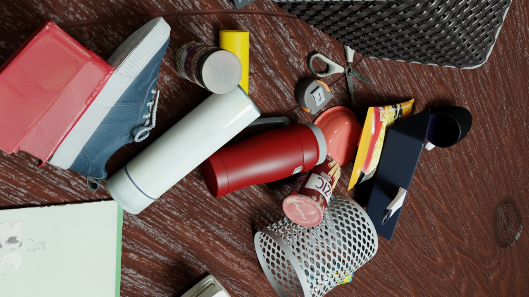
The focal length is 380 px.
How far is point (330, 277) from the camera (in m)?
0.835
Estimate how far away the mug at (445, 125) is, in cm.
87.3
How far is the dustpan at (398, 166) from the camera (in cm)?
75.5
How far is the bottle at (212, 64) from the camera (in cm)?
51.1
